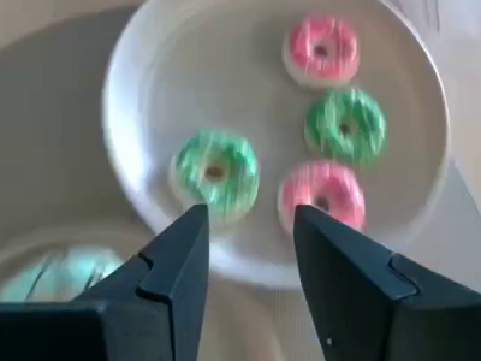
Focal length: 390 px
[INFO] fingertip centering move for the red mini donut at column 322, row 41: 4.9 centimetres right / 3.7 centimetres up
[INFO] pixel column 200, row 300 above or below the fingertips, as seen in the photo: Below
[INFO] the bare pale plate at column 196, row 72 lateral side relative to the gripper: Left
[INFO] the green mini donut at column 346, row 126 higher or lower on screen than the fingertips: Higher
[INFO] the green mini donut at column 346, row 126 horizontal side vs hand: Right
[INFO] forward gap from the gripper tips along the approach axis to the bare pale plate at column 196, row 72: 13.1 centimetres
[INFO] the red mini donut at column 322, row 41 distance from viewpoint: 22.9 centimetres
